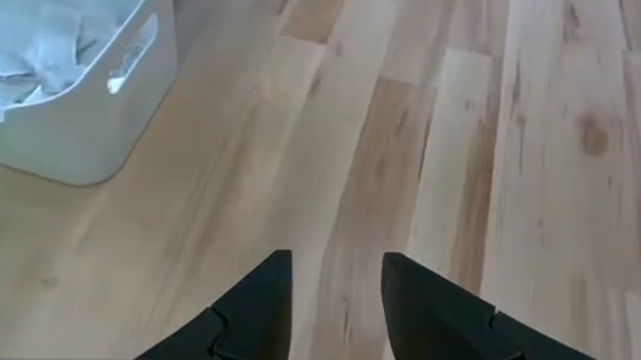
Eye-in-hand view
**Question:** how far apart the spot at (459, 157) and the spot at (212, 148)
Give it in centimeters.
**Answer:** Roughly 16.0 cm in a straight line.

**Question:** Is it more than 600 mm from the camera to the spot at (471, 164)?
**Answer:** nope

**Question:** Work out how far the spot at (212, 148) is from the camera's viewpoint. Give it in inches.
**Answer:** Depth: 11.3 in.

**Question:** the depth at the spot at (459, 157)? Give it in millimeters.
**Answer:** The spot at (459, 157) sits about 297 mm away.

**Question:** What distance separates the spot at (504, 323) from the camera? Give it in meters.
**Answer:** I'd say 0.071 m.

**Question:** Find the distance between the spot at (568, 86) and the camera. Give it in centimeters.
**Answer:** 34.0 cm.

